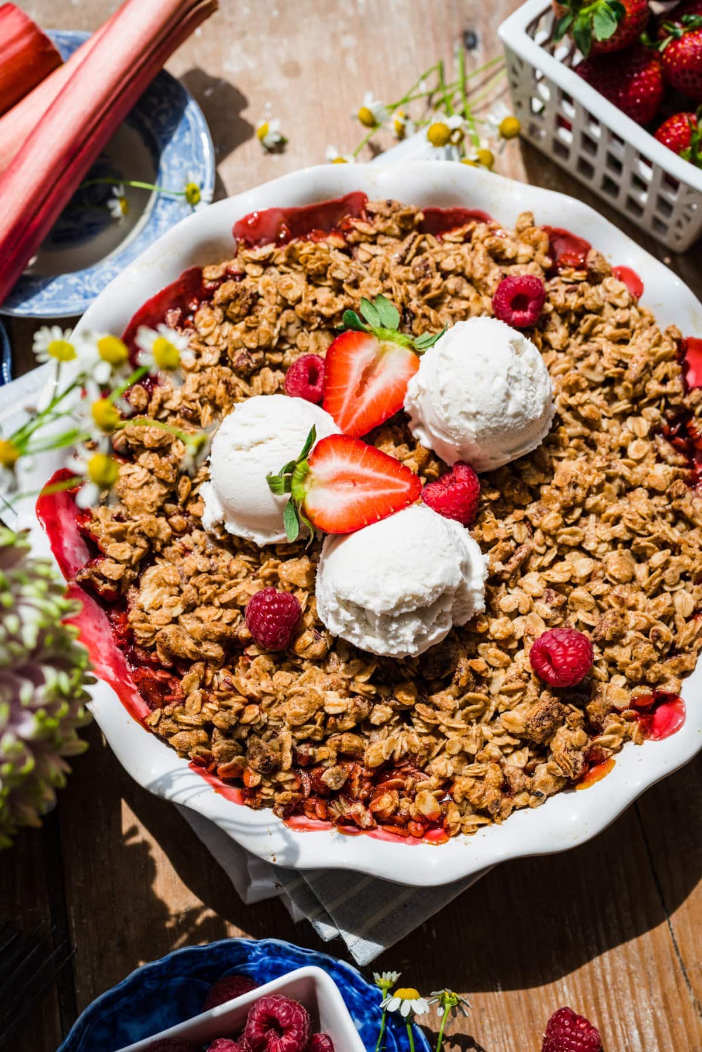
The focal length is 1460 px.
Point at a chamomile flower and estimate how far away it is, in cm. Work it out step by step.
Pixel: (94, 473)
Edges: (90, 506), (99, 443)
Size in the image = √((99 - 90)² + (506 - 443)²) = 64 px
Real size ≈ 1.7 cm
Depth = focal length · real size / size in the image = 1460 · 1.7 / 64 = 38.8 cm
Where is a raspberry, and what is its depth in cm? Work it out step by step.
Pixel: (562, 657)
Edges: (530, 661), (591, 652)
Size in the image = √((591 - 530)² + (661 - 652)²) = 62 px
Real size ≈ 2.0 cm
Depth = focal length · real size / size in the image = 1460 · 2.0 / 62 = 47.1 cm
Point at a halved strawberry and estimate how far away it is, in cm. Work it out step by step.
Pixel: (342, 486)
Edges: (272, 490), (419, 480)
Size in the image = √((419 - 272)² + (490 - 480)²) = 147 px
Real size ≈ 5.0 cm
Depth = focal length · real size / size in the image = 1460 · 5.0 / 147 = 49.7 cm
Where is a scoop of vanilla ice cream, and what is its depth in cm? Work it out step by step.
Pixel: (401, 582)
Edges: (317, 605), (485, 559)
Size in the image = √((485 - 317)² + (605 - 559)²) = 174 px
Real size ≈ 5.8 cm
Depth = focal length · real size / size in the image = 1460 · 5.8 / 174 = 48.7 cm
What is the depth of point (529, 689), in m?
0.497
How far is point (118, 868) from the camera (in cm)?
55.0
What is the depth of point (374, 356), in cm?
50.9
